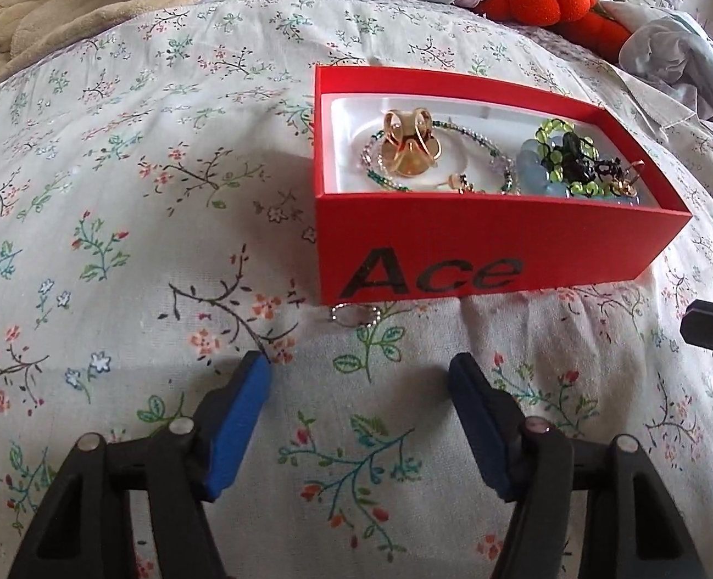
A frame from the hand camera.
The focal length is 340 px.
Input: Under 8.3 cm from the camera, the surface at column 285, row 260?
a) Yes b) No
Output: b
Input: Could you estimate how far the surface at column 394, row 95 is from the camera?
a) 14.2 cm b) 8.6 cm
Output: a
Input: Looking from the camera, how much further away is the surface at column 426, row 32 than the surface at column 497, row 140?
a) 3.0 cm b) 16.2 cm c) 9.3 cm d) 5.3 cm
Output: b
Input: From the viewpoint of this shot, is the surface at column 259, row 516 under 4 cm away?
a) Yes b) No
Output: b
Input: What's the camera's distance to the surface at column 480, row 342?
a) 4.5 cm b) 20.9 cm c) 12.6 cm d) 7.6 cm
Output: c
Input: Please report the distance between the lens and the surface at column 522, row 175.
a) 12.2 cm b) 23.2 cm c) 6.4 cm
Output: a
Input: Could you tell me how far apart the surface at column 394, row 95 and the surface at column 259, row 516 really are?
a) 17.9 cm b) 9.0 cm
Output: a
